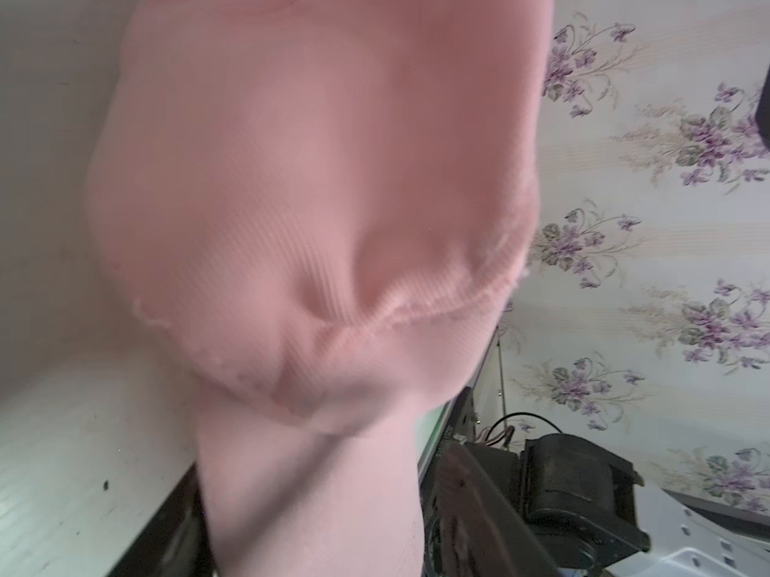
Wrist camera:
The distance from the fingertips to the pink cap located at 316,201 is 62 mm.
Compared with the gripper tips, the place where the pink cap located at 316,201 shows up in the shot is higher.
